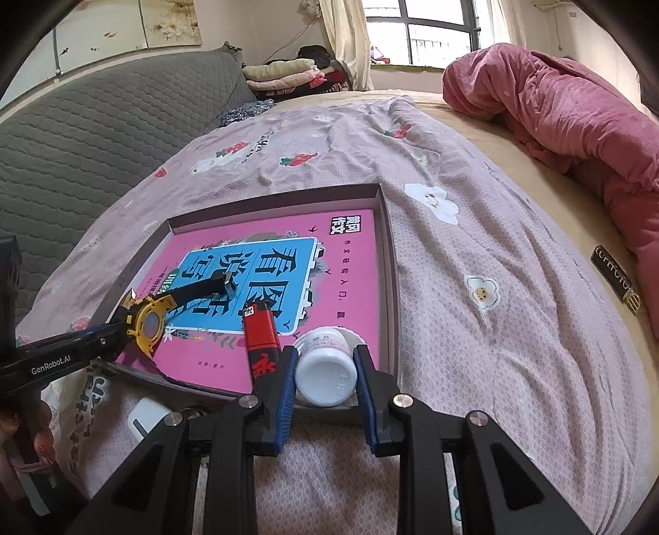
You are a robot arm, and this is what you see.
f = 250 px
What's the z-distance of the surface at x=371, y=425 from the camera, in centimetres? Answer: It's roughly 7.3 centimetres from the lens.
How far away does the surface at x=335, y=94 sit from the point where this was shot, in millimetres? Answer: Estimated at 1260 millimetres.
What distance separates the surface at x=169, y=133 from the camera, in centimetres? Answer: About 76.5 centimetres from the camera.
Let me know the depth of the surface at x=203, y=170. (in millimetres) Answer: About 506 millimetres from the camera.
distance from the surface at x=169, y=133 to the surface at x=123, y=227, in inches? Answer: ~26.9 inches
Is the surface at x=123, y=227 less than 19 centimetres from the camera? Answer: No.
